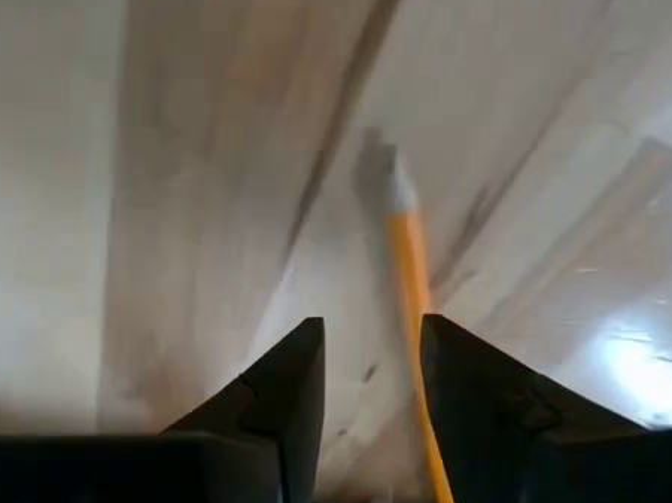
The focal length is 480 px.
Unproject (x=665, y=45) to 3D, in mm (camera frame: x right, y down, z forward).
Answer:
(55, -35, 81)

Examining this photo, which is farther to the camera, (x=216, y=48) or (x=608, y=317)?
(x=608, y=317)

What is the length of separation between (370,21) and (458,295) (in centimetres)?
6.9

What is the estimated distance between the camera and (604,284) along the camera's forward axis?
0.12 m

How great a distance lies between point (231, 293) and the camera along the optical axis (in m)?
0.12

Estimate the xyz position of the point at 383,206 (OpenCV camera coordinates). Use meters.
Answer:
(0.010, -0.010, 0.105)

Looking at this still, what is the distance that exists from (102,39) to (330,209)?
0.175ft

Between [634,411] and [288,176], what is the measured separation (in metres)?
0.13

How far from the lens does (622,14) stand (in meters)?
0.08

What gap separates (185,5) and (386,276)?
0.234 feet

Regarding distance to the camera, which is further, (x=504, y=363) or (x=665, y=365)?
(x=665, y=365)

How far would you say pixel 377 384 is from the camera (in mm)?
148

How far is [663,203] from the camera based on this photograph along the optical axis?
0.10 meters

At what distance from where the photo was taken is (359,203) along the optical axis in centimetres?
10.5

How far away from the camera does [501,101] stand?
0.09 metres

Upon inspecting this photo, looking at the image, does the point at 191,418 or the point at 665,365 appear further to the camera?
the point at 665,365

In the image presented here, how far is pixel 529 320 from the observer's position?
0.414 ft

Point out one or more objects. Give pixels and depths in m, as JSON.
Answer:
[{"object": "orange pencil", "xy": [410, 287], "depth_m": 0.120}]
